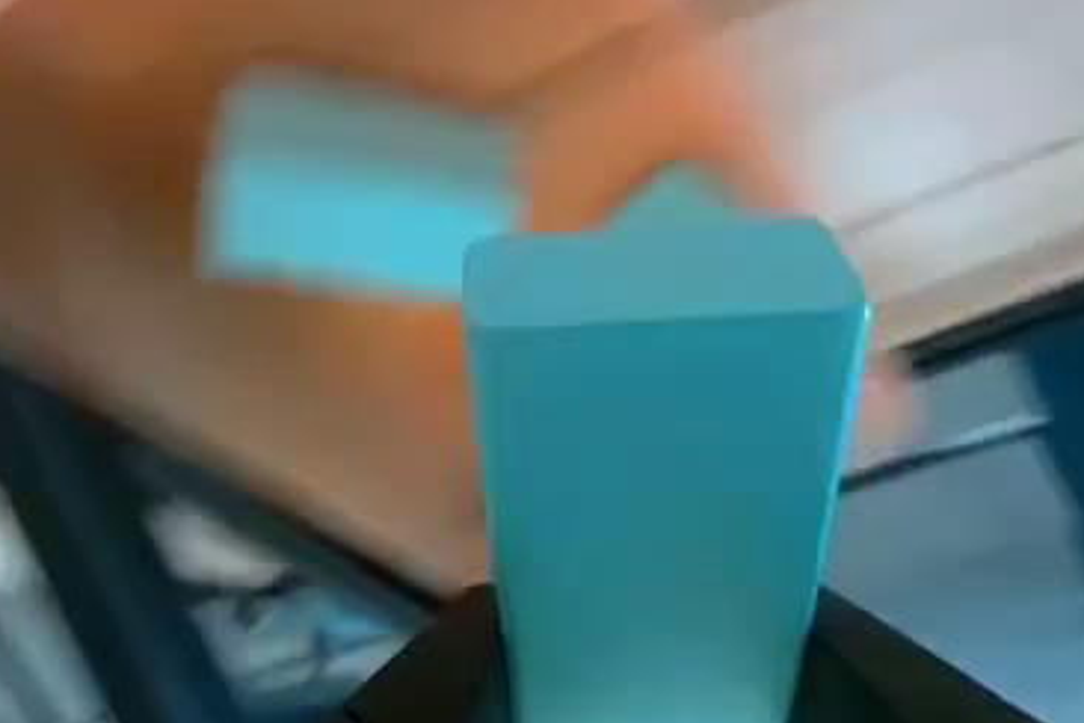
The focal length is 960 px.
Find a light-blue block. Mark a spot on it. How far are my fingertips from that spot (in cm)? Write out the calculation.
Where the fingertips would meet: pixel (631, 635), depth ≈ 11.0 cm
Light-blue block: pixel (661, 333), depth ≈ 6.8 cm
Forward = object depth - fingertip depth = 6.8 - 11.0 = -4.2 cm
Right of the fingertips ≈ -0.2 cm
Down from the fingertips ≈ -2.9 cm
Distance = √(forward² + right² + down²) = √((-4.2)² + (-0.2)² + (-2.9)²) = 5.1 cm
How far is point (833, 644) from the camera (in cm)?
8.7
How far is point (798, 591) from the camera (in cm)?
8.3
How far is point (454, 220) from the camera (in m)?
0.21
